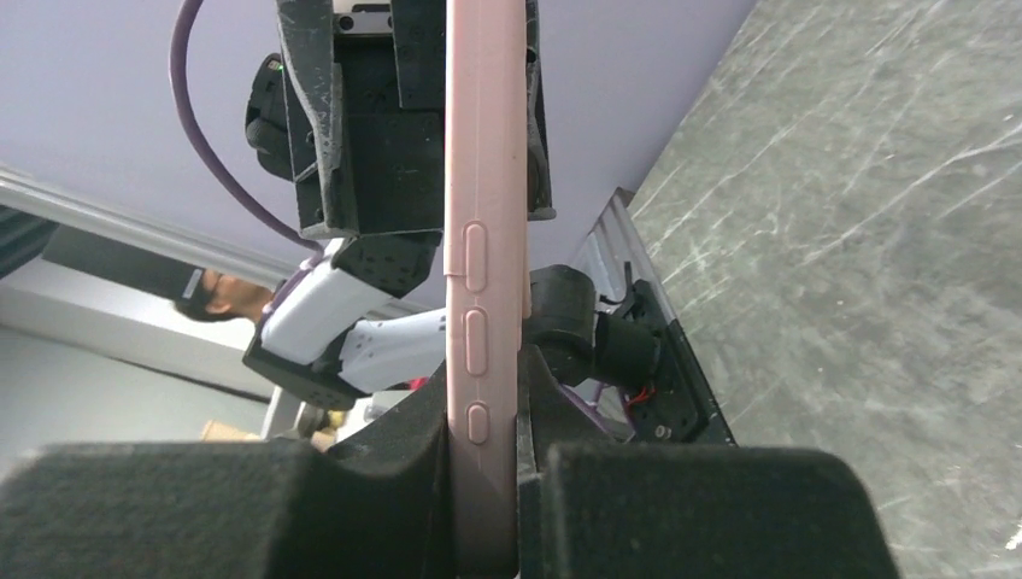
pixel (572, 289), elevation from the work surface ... 0.116 metres.
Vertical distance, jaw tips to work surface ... 0.234 metres.
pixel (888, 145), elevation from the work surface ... 0.000 metres.
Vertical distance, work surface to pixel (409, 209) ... 0.269 metres.
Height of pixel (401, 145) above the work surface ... 0.281 metres.
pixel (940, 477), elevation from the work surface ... 0.000 metres.
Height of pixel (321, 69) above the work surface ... 0.316 metres.
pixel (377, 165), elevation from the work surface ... 0.287 metres.
